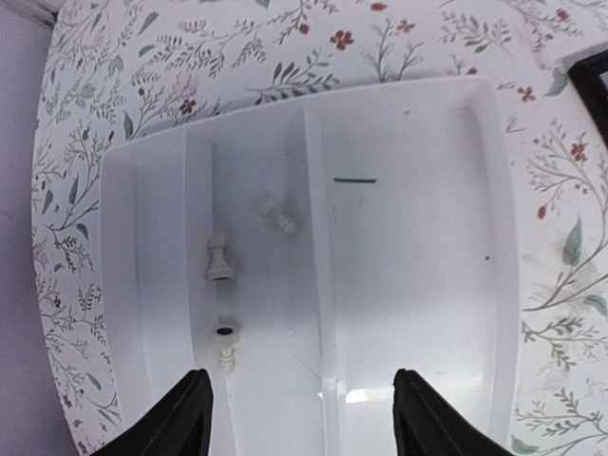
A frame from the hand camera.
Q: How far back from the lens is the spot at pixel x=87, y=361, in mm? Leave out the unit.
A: 258
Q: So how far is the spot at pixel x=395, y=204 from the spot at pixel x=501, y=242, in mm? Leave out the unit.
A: 67
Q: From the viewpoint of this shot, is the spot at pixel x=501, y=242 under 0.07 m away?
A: Nope.
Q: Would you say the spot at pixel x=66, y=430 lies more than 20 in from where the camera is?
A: Nope.
